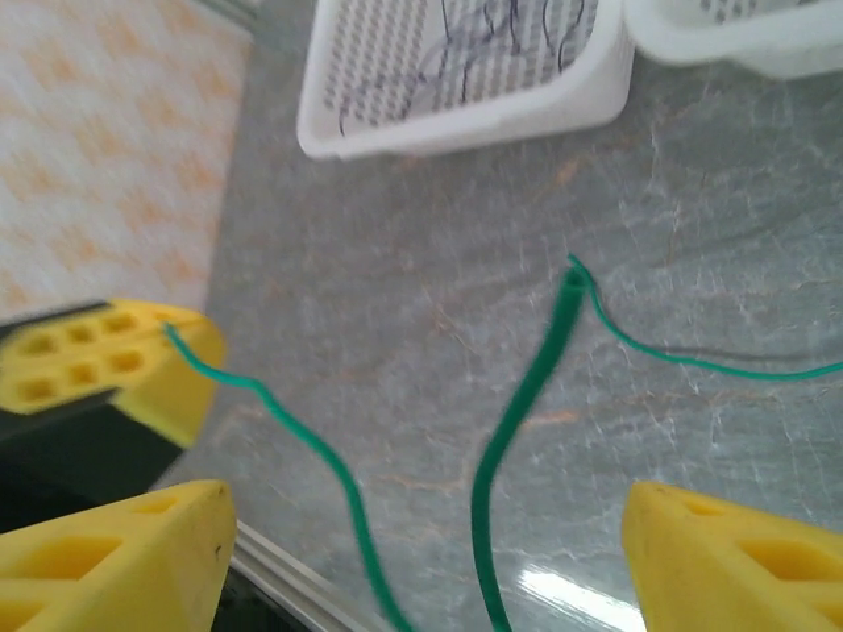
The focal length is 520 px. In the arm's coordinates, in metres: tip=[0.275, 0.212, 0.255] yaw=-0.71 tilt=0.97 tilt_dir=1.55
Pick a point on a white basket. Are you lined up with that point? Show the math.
White basket: pixel (408, 75)
Where the gripper would land if lowered vertically: (744, 458)
Error right in the image ≈ -0.214 m
Error up in the image ≈ 0.324 m
Image right, in the arm's axes = (cos(yaw), sin(yaw)) = (cos(-0.71), sin(-0.71)) = (0.758, -0.652)
Image up, in the arm's axes = (-sin(yaw), cos(yaw)) = (0.652, 0.758)
Move = error right × image right + error up × image up = -0.214 × (0.758, -0.652) + 0.324 × (0.652, 0.758) = (0.049, 0.385) m
Goal = tip + move = (0.275, 0.212) + (0.049, 0.385) = (0.324, 0.597) m
Distance to move = √(0.049² + 0.385²) = 0.388 m
Lined up (within 0.02 m)? 0.388 ≥ 0.02, so no
